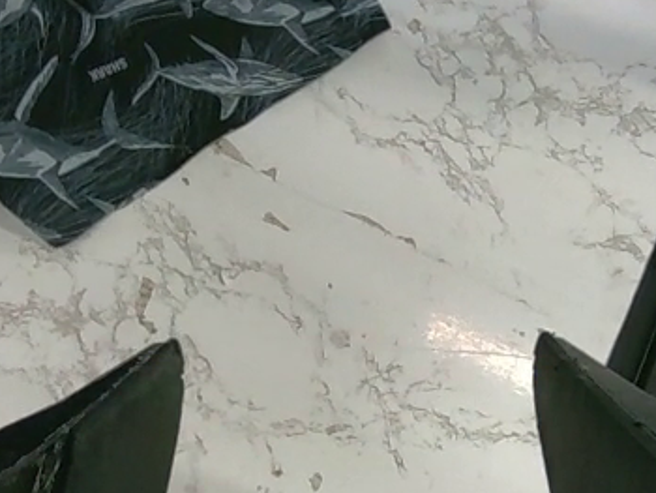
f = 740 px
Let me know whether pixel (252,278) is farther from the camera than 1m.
no
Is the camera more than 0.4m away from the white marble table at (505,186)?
yes
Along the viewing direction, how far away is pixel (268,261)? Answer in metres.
0.508m
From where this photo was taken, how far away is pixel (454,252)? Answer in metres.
0.509m
